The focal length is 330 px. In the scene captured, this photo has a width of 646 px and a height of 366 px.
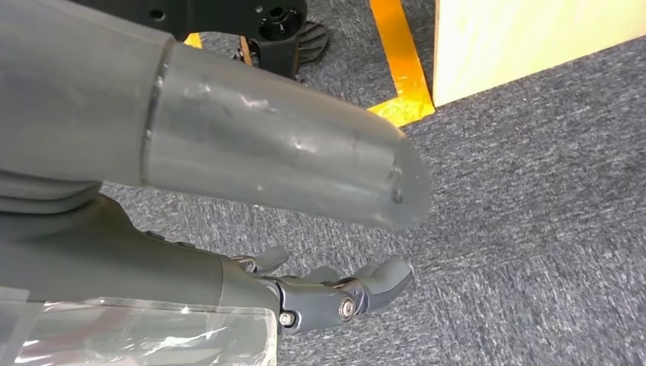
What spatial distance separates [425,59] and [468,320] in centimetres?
61.1

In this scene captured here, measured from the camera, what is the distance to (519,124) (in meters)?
0.718

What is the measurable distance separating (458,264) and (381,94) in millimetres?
441

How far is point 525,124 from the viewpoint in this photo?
715 millimetres

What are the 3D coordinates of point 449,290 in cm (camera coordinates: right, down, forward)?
(28.1, 22.7, 72.2)

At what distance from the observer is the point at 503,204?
711 millimetres

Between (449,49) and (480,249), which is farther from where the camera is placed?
(480,249)

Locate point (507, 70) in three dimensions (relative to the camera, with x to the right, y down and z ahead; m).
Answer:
(0.382, -0.240, 0.668)

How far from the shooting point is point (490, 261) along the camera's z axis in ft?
2.313

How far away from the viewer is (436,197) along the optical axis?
75.2 cm

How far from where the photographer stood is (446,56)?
550 mm

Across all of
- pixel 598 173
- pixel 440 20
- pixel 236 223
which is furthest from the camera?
pixel 236 223

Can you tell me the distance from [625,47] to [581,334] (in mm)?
595

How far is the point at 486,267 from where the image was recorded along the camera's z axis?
0.707m

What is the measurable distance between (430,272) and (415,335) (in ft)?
0.469

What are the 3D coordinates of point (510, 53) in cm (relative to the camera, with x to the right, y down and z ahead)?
(34.7, -24.6, 59.9)

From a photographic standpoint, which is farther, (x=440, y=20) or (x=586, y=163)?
(x=586, y=163)

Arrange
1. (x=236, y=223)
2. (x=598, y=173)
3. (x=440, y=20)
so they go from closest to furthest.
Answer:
1. (x=440, y=20)
2. (x=598, y=173)
3. (x=236, y=223)

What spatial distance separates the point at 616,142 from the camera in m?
0.667

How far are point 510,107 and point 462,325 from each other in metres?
0.494

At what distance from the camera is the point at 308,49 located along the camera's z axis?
0.869m

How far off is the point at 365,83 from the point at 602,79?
0.504 m
